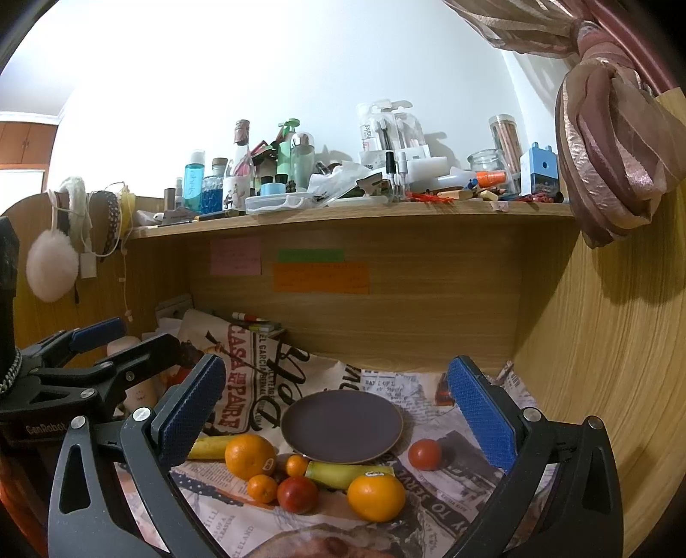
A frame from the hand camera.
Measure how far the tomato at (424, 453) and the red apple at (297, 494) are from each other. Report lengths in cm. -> About 16.7 cm.
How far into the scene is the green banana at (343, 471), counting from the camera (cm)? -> About 26.2 cm.
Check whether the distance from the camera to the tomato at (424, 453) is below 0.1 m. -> No.
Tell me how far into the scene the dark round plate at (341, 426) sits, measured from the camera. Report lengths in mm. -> About 392 mm.
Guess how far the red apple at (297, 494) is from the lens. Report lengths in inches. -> About 8.6 in.
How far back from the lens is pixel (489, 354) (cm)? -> About 46.8 cm.
